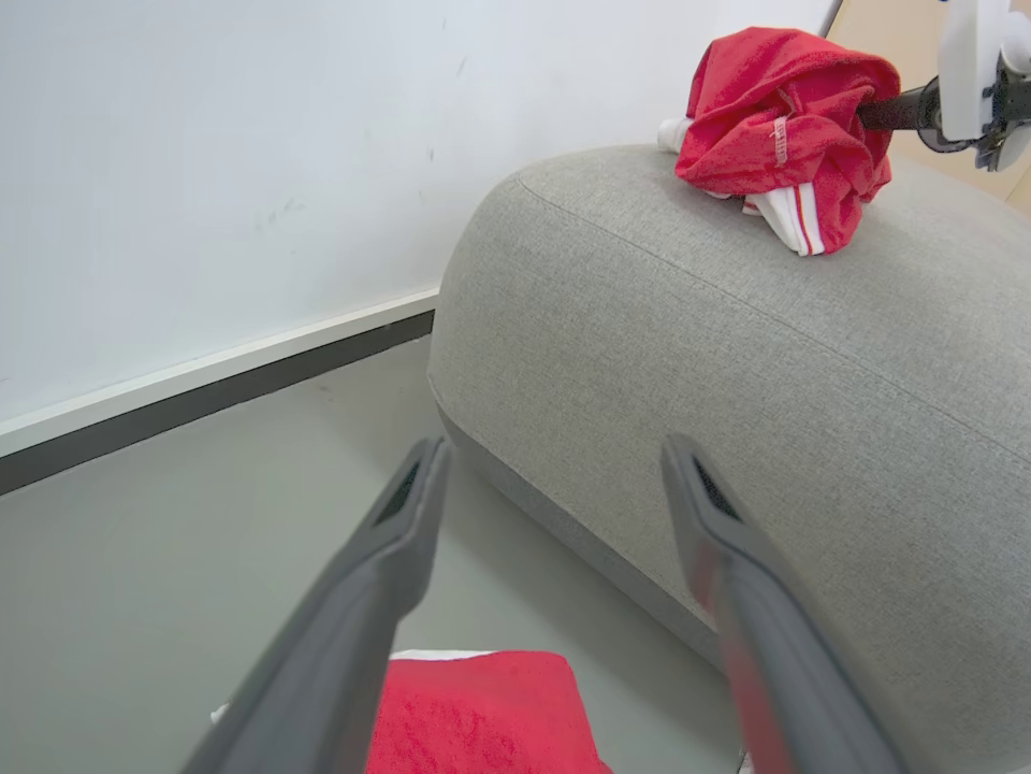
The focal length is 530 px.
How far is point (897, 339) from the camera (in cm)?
31.0
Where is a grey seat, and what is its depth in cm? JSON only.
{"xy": [902, 380], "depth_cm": 29.8}
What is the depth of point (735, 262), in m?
0.344
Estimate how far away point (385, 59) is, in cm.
50.1
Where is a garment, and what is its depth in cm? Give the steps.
Position in the image: (773, 143)
Endpoints: (744, 199), (840, 48)
Apparent size = √((840 − 744)² + (199 − 48)²) = 179 px
True size ≈ 10.8 cm
Distance = focal length × true size / apparent size = 530 × 10.8 / 179 = 32.0 cm
